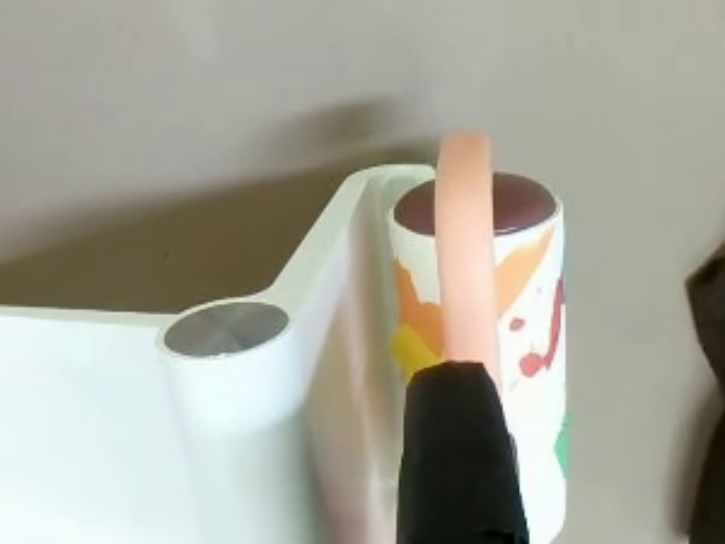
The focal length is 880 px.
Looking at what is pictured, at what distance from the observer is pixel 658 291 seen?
0.314 meters

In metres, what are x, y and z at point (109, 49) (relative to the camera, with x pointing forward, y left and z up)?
(0.203, 0.061, 0.055)

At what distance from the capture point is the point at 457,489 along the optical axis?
0.128 meters

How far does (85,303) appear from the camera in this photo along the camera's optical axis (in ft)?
0.715

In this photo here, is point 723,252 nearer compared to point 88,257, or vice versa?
point 88,257

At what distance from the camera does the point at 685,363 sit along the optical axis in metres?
0.333

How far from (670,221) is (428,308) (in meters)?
0.159

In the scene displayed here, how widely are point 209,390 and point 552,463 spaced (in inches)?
3.95

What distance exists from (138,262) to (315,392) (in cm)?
8.4

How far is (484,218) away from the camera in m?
0.169

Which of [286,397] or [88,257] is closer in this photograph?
[286,397]

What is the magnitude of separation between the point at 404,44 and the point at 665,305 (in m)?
0.150

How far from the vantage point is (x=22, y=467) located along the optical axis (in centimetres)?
19.7

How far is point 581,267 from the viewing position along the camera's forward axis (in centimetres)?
29.3

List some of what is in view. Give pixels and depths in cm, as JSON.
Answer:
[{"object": "roller", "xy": [465, 513], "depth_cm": 12.3}]

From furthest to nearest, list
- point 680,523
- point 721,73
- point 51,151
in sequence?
point 680,523
point 721,73
point 51,151

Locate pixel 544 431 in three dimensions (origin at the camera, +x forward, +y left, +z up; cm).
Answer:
(20.5, -4.4, -3.8)

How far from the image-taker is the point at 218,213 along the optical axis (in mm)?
228
